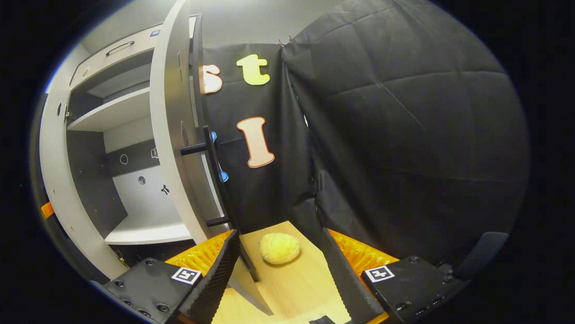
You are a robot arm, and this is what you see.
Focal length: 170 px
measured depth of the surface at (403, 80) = 40.7 cm
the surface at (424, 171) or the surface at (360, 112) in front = The surface at (424, 171)
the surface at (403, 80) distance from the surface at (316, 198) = 90.2 cm
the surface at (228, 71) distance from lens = 81.8 cm
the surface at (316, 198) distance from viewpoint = 106.1 cm
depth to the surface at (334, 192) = 98.8 cm
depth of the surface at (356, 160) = 76.9 cm
